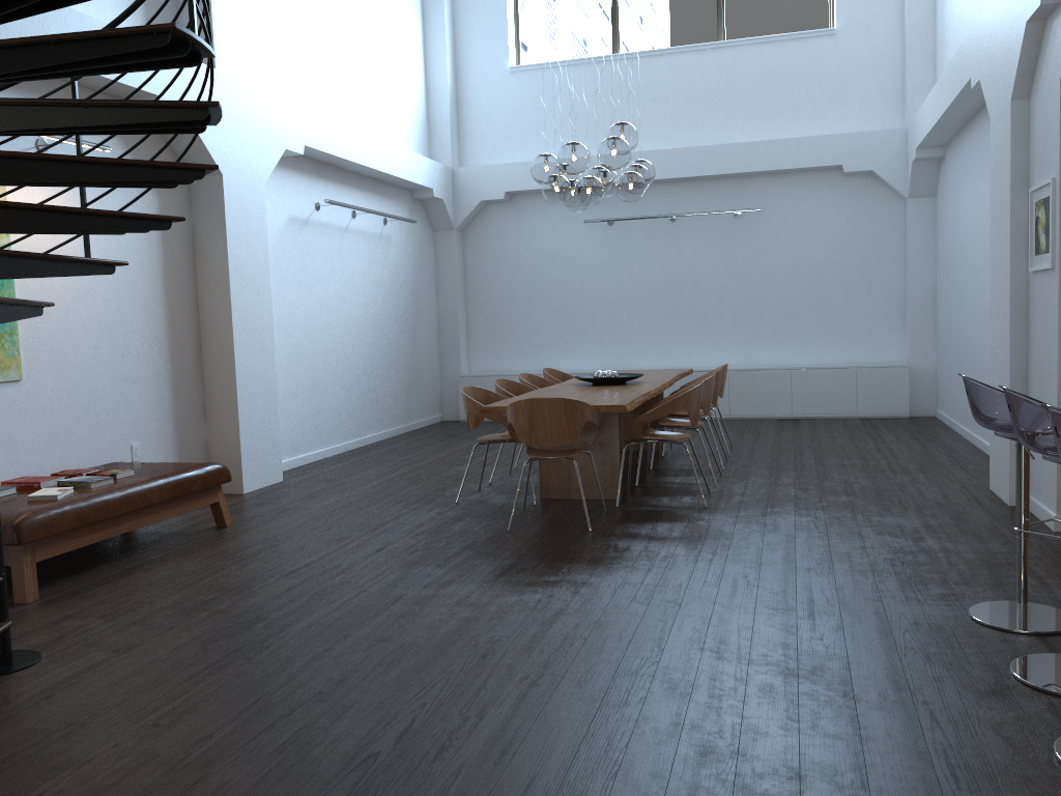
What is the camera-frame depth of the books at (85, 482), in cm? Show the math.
Edges: (58, 485), (113, 479)
True size across the view ≈ 32.5 cm
Size in the image = √((113 − 58)² + (485 − 479)²) = 55 px
Focal length ≈ 920 px
Depth = focal length × true size ÷ size in the image = 920 × 32.5 ÷ 55 = 543.6 cm
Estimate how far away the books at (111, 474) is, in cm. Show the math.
Edges: (87, 474), (134, 474)
True size across the view ≈ 28.8 cm
Size in the image = 134 − 87 = 47 px
Depth = focal length × true size ÷ size in the image = 920 × 28.8 ÷ 47 = 563.7 cm
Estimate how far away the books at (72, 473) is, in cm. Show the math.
Edges: (51, 476), (98, 469)
True size across the view ≈ 29.4 cm
Size in the image = √((98 − 51)² + (476 − 469)²) = 48 px
Depth = focal length × true size ÷ size in the image = 920 × 29.4 ÷ 48 = 563.5 cm
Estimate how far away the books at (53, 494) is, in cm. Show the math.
Edges: (27, 495), (73, 492)
True size across the view ≈ 25.3 cm
Size in the image = √((73 − 27)² + (495 − 492)²) = 46 px
Depth = focal length × true size ÷ size in the image = 920 × 25.3 ÷ 46 = 506.0 cm
